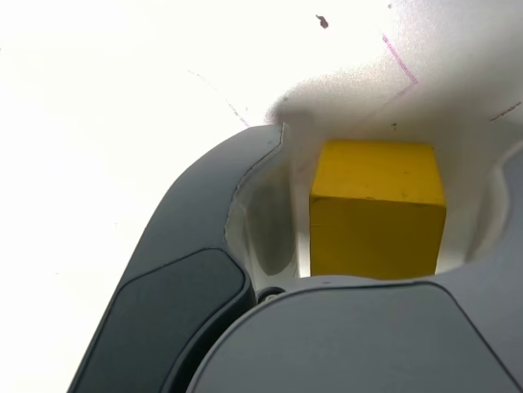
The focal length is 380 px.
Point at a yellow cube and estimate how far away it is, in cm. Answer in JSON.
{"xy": [377, 209], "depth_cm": 11.0}
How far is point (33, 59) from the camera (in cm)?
15.8
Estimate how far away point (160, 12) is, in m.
0.136
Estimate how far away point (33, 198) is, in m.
0.201
